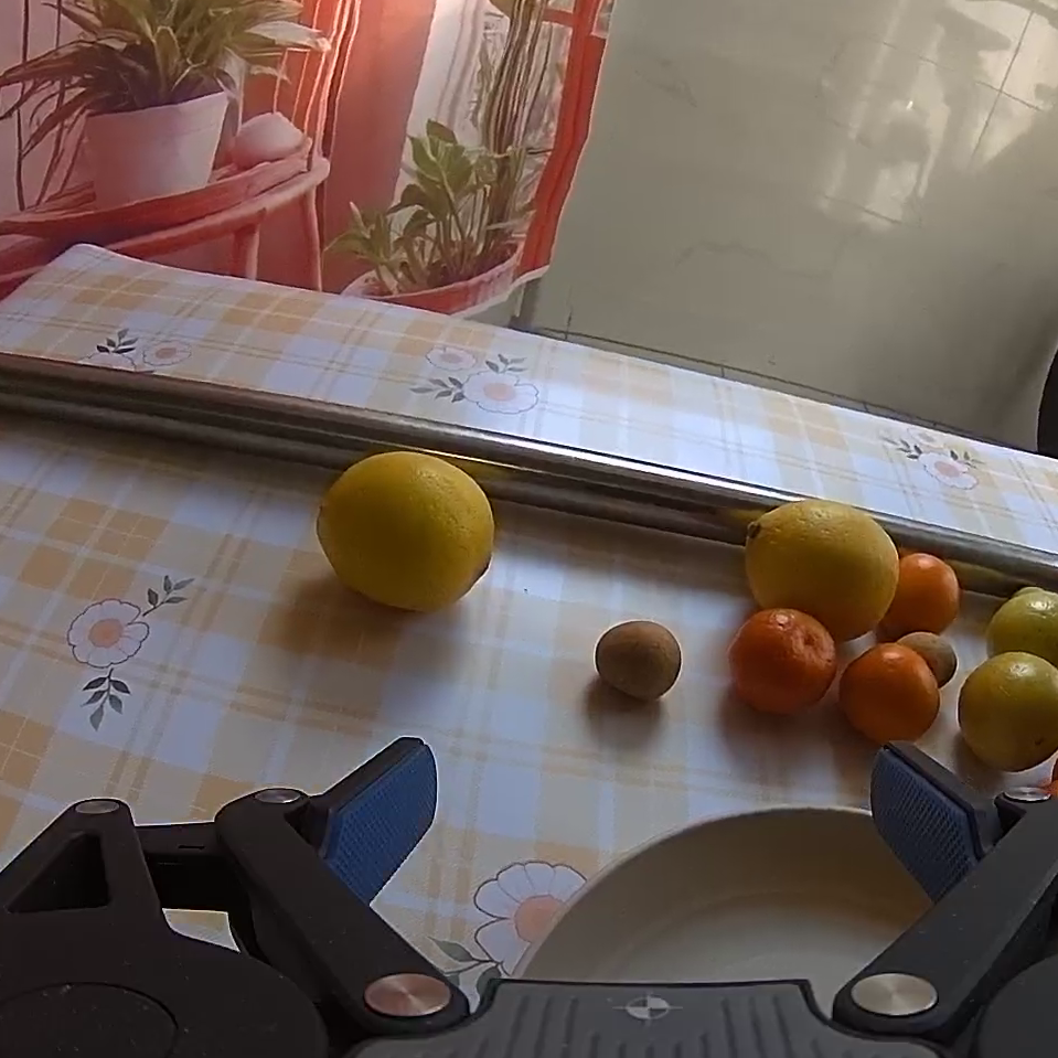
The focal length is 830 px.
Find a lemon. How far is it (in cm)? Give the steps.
Location: (404, 525)
Edge pixels: (319, 512), (491, 547)
Span in pixels = sqrt((491 - 319)**2 + (547 - 512)**2) = 176 px
True span ~ 6.0 cm
Distance from the camera = focal length * true span / span in pixels = 830 * 6.0 / 176 = 28.3 cm
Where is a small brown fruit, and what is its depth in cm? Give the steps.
Location: (638, 655)
Edge pixels: (600, 638), (677, 676)
Span in pixels = sqrt((677 - 600)**2 + (676 - 638)**2) = 86 px
True span ~ 2.9 cm
Distance from the camera = focal length * true span / span in pixels = 830 * 2.9 / 86 = 28.0 cm
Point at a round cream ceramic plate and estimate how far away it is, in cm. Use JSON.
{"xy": [778, 894], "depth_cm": 23.2}
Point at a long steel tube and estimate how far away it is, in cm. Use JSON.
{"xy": [521, 471], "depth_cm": 33.2}
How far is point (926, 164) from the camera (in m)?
1.256
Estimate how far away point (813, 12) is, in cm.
108.0
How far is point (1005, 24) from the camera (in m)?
1.074
